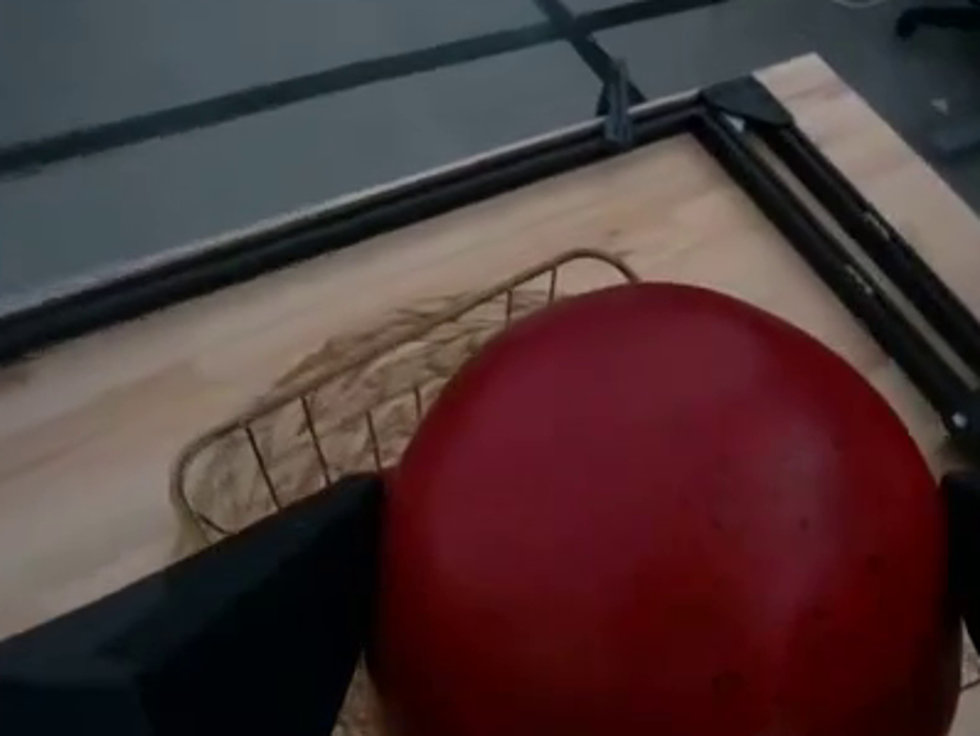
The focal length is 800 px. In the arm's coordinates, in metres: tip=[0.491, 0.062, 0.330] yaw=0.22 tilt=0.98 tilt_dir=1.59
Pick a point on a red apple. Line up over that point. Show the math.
Red apple: pixel (653, 550)
Where the gripper would land: (672, 512)
Gap right in the image: about -0.012 m
Gap up in the image: about -0.017 m
Image right, in the arm's axes = (cos(yaw), sin(yaw)) = (cos(0.22), sin(0.22)) = (0.976, 0.218)
Image up, in the arm's axes = (-sin(yaw), cos(yaw)) = (-0.218, 0.976)
Move = gap right * image right + gap up * image up = -0.012 * (0.976, 0.218) + (-0.017) * (-0.218, 0.976) = (-0.008, -0.019) m
New position = tip + move = (0.491, 0.062) + (-0.008, -0.019) = (0.483, 0.043) m
Length of the move = sqrt((-0.008)^2 + (-0.019)^2) = 0.021 m
Already lined up (within 0.02 m)? 0.021 >= 0.02, so no
